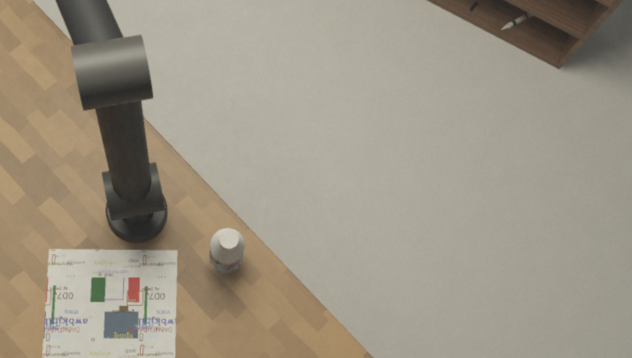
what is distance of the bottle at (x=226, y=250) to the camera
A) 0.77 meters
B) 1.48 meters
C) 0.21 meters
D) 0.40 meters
B)
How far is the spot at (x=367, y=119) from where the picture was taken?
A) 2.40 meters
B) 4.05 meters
A)
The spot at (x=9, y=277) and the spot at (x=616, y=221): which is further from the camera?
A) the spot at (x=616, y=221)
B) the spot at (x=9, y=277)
A)
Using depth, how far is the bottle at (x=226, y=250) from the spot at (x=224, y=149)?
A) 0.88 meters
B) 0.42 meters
A)
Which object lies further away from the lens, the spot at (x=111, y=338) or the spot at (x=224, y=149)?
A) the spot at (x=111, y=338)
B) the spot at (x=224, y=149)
B)
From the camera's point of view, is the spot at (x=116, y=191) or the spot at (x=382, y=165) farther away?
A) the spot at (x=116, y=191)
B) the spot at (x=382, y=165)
B)
